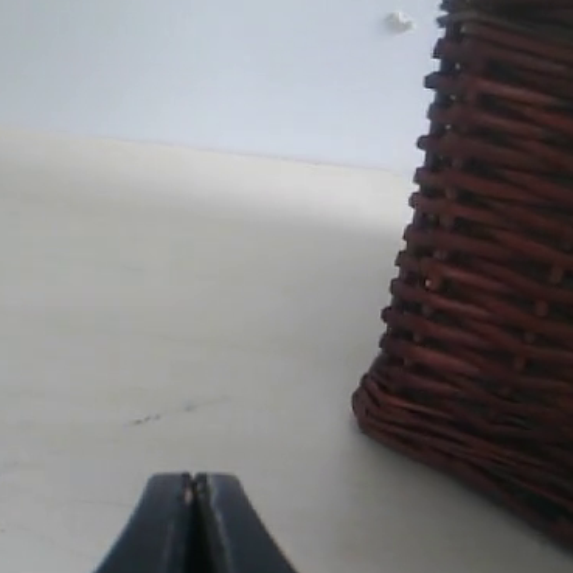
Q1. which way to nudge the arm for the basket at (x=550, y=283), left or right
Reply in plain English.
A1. From the hand's current position, the basket at (x=550, y=283) is to the right.

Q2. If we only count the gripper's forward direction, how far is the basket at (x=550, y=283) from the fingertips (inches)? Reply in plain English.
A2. For the fingertips to be even with the basket at (x=550, y=283), the arm must advance 5.8 inches.

